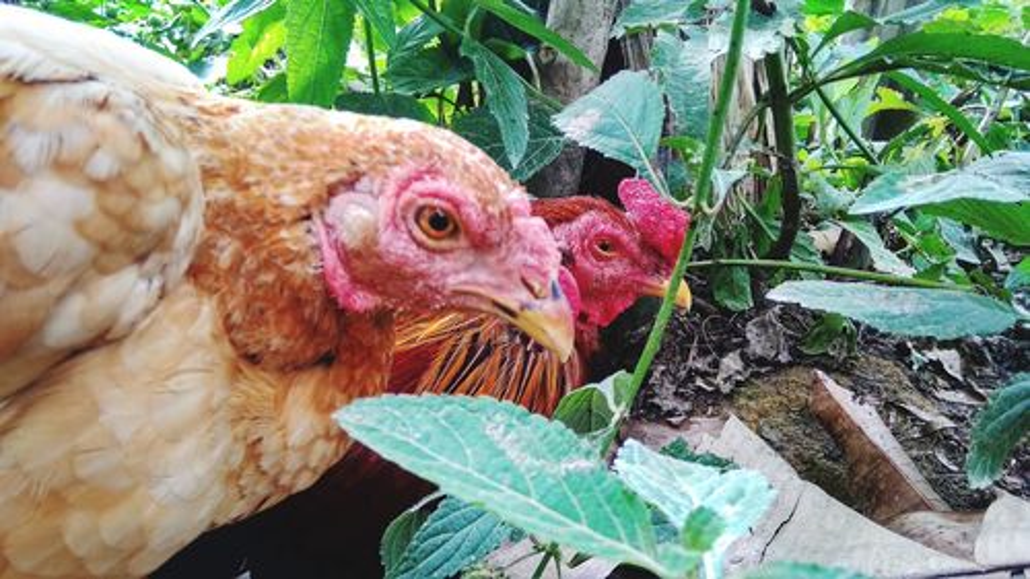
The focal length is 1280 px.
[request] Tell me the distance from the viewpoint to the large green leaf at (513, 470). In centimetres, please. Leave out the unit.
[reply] 31.7
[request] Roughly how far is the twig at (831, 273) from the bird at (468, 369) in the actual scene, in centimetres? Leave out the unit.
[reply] 18.3
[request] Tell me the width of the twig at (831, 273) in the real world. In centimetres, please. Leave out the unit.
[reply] 0.4
